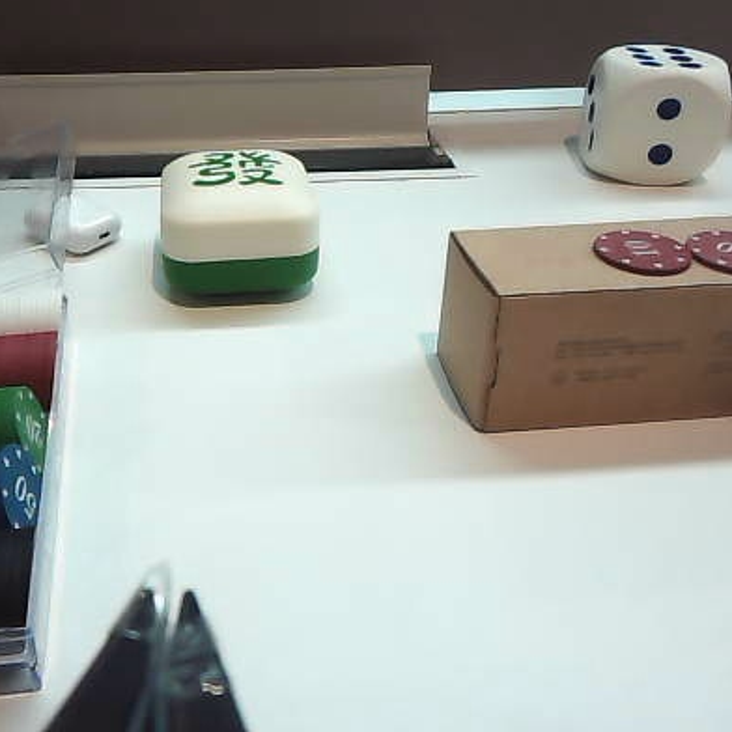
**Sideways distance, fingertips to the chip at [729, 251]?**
right 213 millimeters

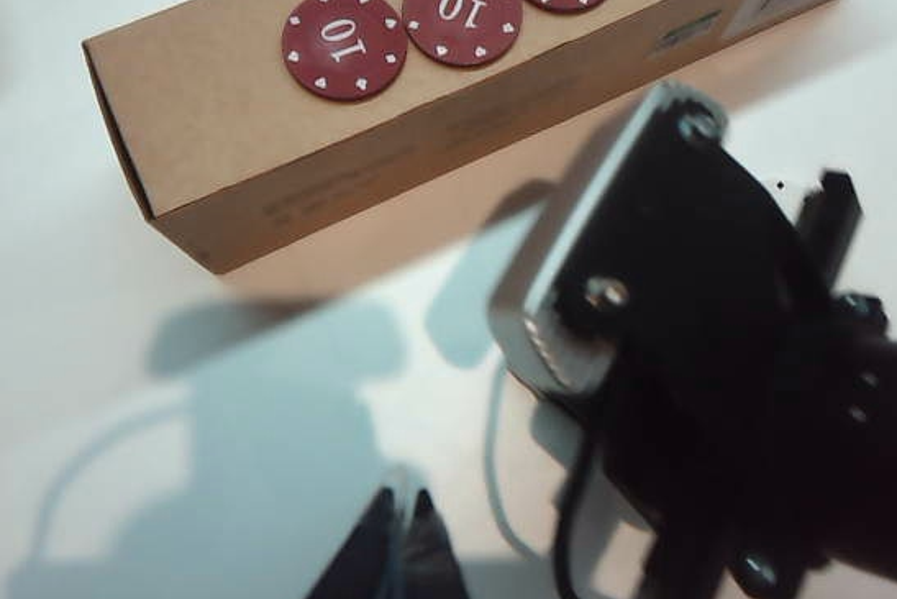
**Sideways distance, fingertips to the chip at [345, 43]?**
left 32 millimeters

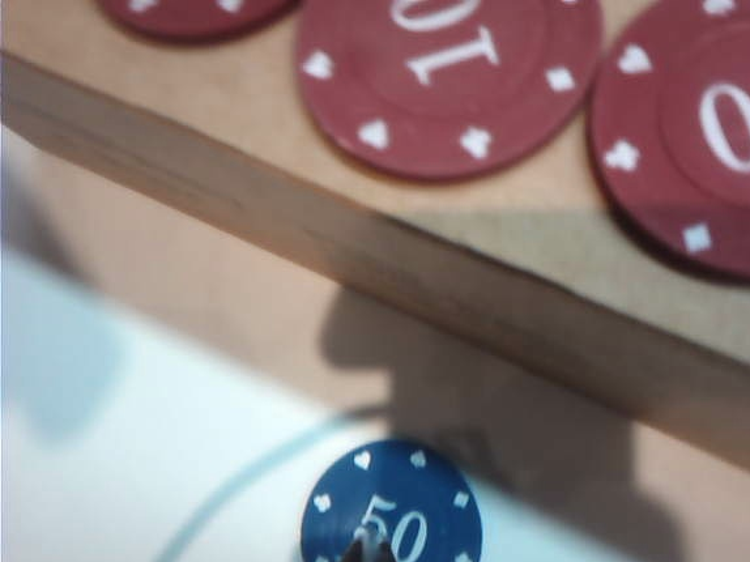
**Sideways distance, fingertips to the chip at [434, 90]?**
right 10 millimeters

